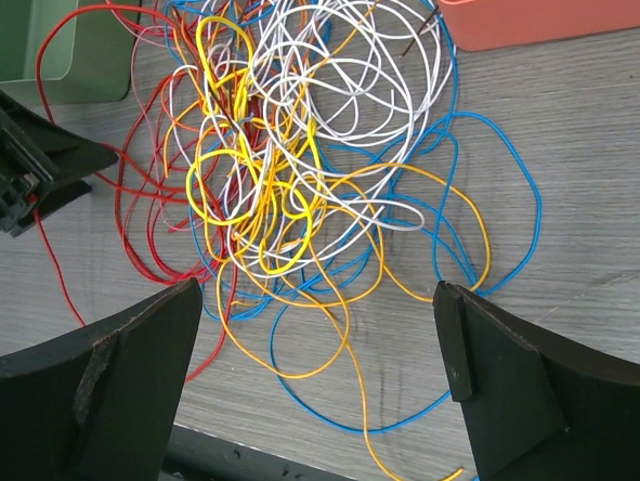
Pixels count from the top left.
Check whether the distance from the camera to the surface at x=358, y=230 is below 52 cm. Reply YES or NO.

YES.

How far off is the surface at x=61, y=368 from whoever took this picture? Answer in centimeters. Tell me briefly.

The surface at x=61, y=368 appears at a camera distance of 7.3 cm.

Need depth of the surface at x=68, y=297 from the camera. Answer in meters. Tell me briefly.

The surface at x=68, y=297 lies at roughly 0.430 m from the camera.

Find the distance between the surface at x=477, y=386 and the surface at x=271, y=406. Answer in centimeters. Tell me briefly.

The distance from the surface at x=477, y=386 to the surface at x=271, y=406 is 23.5 cm.

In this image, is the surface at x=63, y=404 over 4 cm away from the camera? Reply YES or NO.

YES.

